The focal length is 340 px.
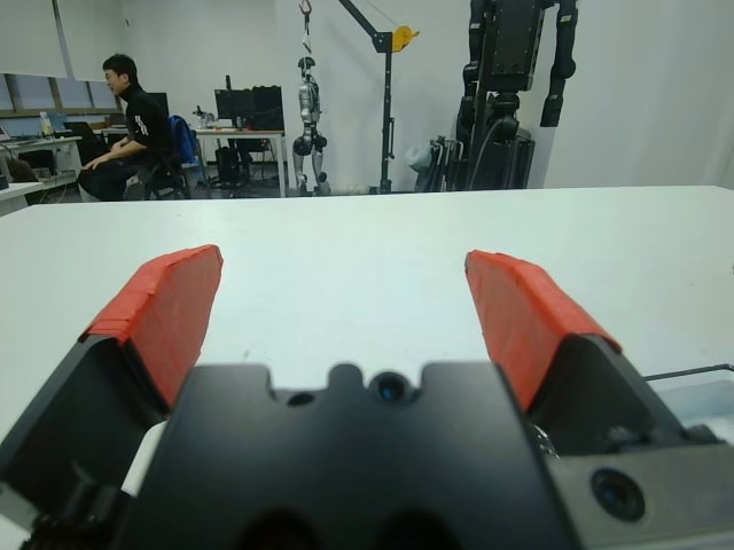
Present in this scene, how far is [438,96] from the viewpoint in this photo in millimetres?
2381

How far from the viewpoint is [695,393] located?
6.62 inches

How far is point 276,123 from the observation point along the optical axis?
2.812 metres

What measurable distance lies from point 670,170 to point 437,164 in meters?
1.672

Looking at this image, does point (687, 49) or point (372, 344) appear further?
point (687, 49)

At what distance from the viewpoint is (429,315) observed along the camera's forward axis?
11.17 inches

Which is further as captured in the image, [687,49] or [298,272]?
[687,49]

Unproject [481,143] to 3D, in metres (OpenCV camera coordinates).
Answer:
(0.568, -0.615, 1.455)

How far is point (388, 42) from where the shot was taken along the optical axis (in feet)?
6.234

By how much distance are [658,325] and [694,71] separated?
298.6 cm

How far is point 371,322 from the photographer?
0.273 meters

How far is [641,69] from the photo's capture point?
82.86 inches

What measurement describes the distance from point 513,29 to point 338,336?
1.397 metres

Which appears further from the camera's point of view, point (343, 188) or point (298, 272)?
point (343, 188)

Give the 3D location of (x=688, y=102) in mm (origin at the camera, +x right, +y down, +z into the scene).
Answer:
(2201, -1204, 2126)

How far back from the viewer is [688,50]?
2.014m

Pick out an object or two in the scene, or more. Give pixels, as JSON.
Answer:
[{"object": "seated person", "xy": [133, 126]}]

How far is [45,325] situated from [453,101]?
8.800ft
